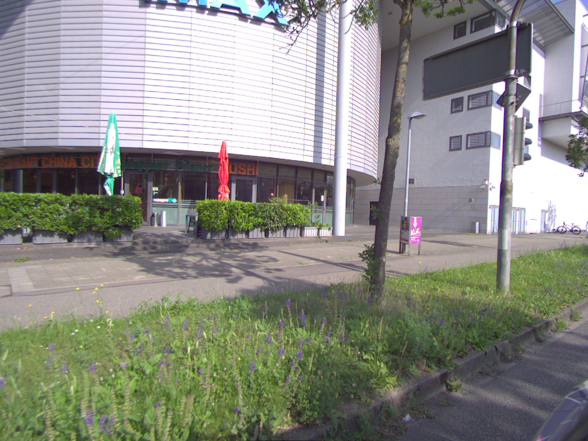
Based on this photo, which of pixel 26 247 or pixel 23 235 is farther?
pixel 23 235

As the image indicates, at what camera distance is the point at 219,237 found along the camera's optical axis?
1281 cm

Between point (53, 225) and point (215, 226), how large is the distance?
4.72 meters

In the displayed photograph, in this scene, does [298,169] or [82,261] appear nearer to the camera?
[82,261]

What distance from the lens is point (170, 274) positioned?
7140 millimetres

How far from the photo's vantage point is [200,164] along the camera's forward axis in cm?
1713

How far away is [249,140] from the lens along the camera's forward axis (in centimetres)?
1657

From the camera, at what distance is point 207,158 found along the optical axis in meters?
17.3

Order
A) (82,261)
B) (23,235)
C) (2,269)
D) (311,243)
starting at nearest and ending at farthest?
(2,269) → (82,261) → (23,235) → (311,243)

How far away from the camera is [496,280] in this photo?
685 centimetres

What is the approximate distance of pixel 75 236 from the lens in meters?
9.95

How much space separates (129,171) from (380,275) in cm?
1341

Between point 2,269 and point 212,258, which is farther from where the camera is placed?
point 212,258

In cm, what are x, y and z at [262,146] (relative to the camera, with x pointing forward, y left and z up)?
(1684, 148, 330)

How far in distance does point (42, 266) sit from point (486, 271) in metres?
9.43

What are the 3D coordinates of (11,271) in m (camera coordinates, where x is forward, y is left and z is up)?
(6.89, 5.46, -0.94)

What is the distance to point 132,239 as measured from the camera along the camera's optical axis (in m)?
10.9

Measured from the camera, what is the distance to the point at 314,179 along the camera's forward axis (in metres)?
20.7

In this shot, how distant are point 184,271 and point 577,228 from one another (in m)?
39.1

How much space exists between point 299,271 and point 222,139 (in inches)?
345

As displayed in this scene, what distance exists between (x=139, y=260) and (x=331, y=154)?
41.7ft

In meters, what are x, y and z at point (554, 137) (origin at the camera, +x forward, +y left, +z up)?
(35.01, -24.43, 7.48)

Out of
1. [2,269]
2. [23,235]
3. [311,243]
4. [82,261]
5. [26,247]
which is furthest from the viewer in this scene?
[311,243]
